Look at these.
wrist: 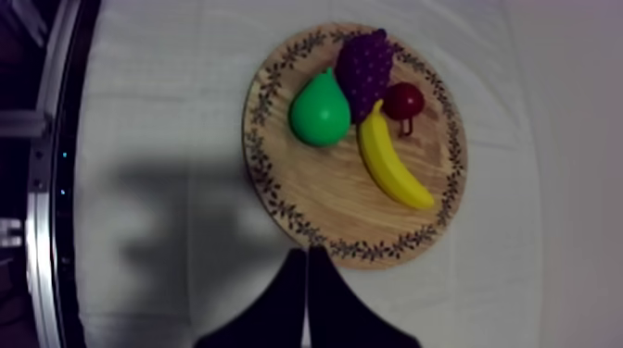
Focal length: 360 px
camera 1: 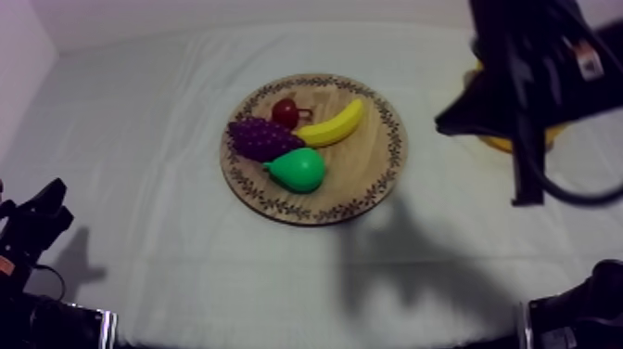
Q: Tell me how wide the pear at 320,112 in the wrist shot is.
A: I'd put it at 6.6 centimetres.
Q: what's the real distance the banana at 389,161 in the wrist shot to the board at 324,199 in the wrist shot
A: They're about 8.4 centimetres apart.
